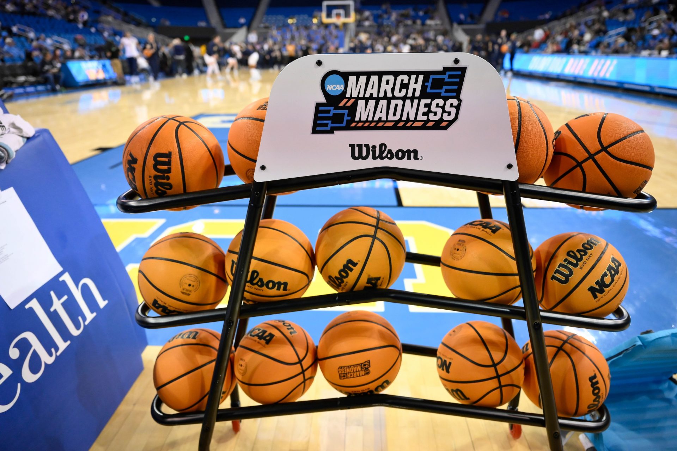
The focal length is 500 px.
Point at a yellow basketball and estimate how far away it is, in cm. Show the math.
Pixel: (482, 263)
Opposite edges: (462, 225), (506, 303)
Span in the image = √((506 - 462)² + (303 - 225)²) = 90 px
Real span ≈ 21.8 cm
Depth = focal length · real span / span in the image = 500 · 21.8 / 90 = 121.1 cm
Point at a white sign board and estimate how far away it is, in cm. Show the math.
Pixel: (388, 116)
Opposite edges: (266, 118), (507, 114)
Span in the image = √((507 - 266)² + (118 - 114)²) = 241 px
Real span ≈ 51.3 cm
Depth = focal length · real span / span in the image = 500 · 51.3 / 241 = 106.4 cm
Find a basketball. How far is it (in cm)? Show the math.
Pixel: (602, 156)
Opposite edges: (553, 158), (653, 155)
Span in the image = √((653 - 553)² + (158 - 155)²) = 100 px
Real span ≈ 23.4 cm
Depth = focal length · real span / span in the image = 500 · 23.4 / 100 = 117.0 cm
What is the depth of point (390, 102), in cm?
104.5
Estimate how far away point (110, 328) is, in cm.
165.8
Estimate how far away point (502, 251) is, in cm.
119.8
